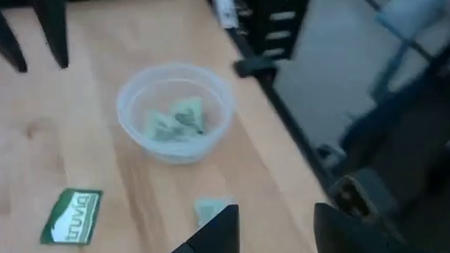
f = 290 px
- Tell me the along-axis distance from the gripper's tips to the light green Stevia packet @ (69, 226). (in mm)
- Approximately 115 millimeters.
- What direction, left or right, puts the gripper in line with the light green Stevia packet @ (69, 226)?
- Left.
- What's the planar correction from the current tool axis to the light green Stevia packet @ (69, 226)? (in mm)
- Left by 165 millimeters and down by 81 millimeters.
